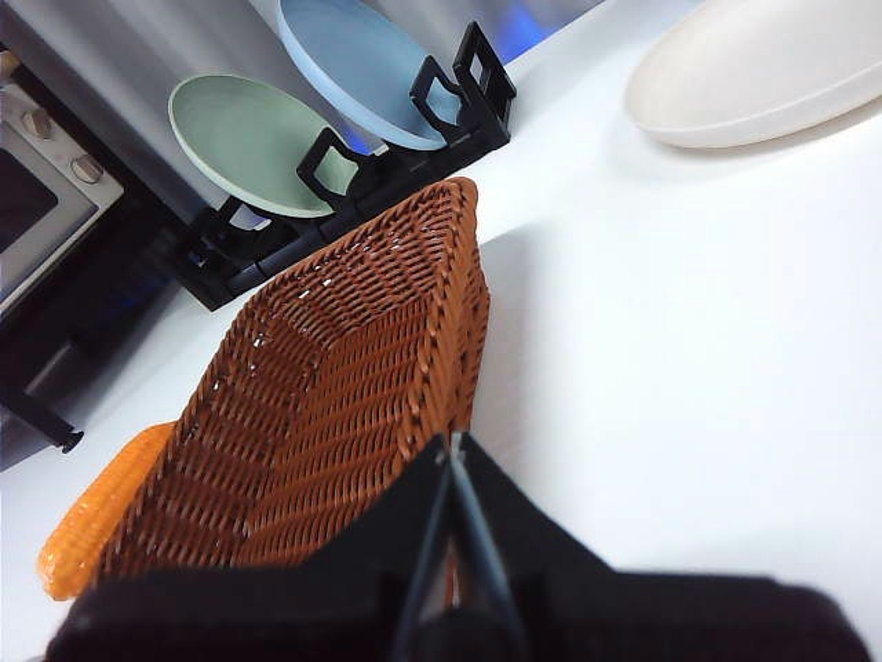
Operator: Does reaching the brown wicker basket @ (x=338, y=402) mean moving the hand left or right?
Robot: Left.
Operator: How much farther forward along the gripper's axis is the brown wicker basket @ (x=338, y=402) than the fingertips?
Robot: 9.0 inches.
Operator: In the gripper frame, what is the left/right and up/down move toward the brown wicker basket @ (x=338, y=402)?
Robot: Left: 2.7 inches / down: 4.1 inches.
